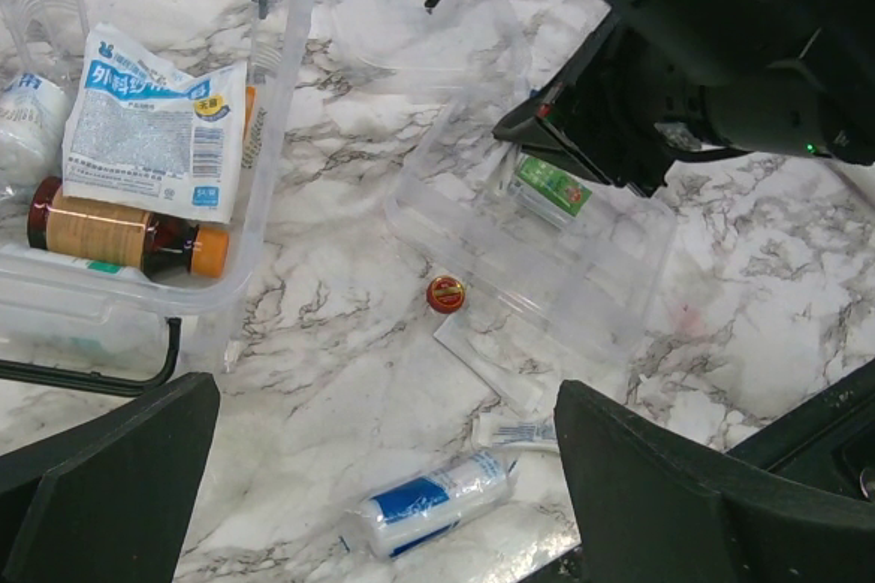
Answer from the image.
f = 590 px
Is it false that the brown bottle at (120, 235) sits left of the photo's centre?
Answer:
no
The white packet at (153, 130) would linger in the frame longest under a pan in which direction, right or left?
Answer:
left
